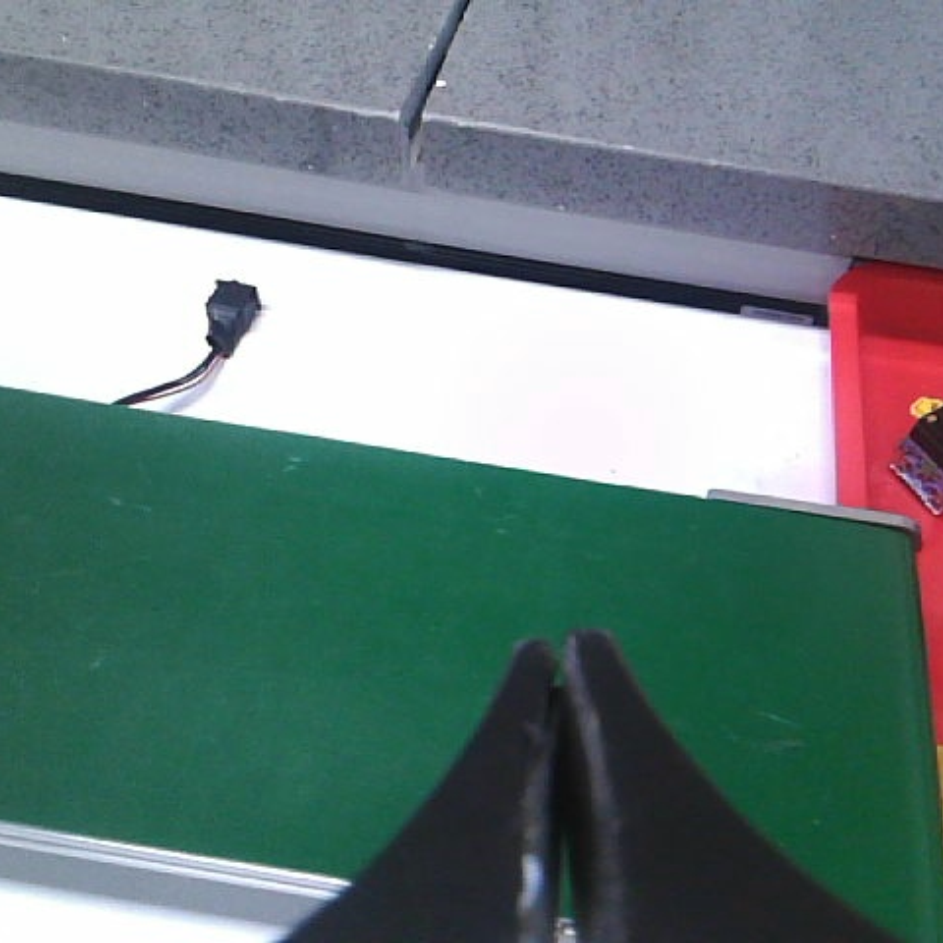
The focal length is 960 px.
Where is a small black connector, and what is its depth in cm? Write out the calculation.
Position in the image: (234, 305)
Edge pixels: (212, 347), (244, 283)
Size in pixels = sqrt((244 - 212)^2 + (347 - 283)^2) = 72 px
True size ≈ 3.6 cm
Depth = focal length * true size / size in pixels = 960 * 3.6 / 72 = 48.0 cm
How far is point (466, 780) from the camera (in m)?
0.081
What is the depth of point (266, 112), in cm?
45.2
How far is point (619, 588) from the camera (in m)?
0.330
